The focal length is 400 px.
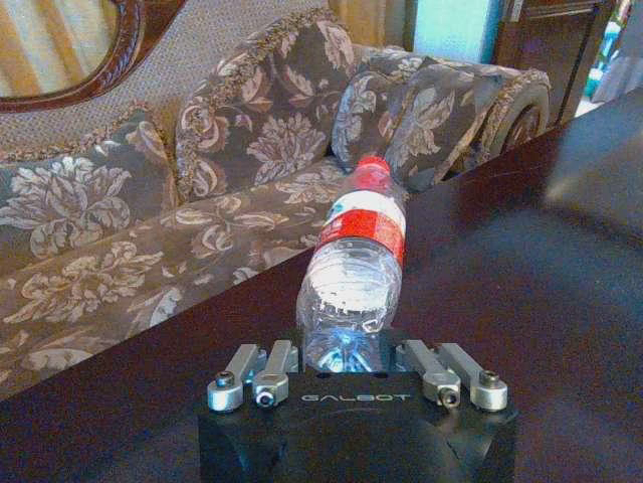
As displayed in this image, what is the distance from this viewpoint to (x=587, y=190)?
414mm

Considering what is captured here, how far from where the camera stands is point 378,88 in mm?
1225

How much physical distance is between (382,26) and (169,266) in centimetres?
187.4

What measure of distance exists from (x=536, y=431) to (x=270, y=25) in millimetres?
1333

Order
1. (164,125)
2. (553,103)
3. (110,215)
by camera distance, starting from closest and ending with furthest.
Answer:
(110,215)
(164,125)
(553,103)

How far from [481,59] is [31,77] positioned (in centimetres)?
184.2

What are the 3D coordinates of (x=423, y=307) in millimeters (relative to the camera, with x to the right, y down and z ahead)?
(70, 42, 277)

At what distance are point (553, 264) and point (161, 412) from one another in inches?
11.83

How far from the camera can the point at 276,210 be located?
1.103m

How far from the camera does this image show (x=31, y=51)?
1.063 m

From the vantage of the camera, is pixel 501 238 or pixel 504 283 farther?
pixel 501 238

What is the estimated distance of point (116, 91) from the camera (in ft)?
3.959

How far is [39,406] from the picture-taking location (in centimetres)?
22.2

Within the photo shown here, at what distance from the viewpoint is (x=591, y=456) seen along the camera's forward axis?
0.196 meters

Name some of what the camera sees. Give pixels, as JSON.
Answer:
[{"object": "bottle", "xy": [357, 266]}]

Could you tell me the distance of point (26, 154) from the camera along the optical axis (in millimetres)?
977

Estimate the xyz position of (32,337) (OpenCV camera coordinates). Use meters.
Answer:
(-0.549, 0.172, 0.740)

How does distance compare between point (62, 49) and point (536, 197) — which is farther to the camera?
point (62, 49)
